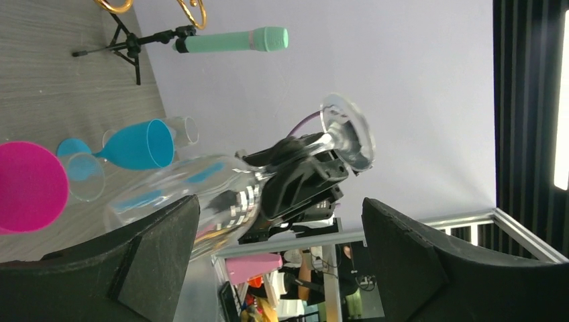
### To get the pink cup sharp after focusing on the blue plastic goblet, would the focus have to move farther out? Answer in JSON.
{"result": "no"}

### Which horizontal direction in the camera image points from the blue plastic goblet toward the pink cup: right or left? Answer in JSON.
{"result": "left"}

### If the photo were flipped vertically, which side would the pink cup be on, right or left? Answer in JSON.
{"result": "left"}

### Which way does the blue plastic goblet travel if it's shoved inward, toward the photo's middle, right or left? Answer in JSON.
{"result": "right"}

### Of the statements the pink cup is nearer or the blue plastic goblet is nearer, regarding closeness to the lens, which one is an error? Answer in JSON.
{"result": "the blue plastic goblet is nearer"}

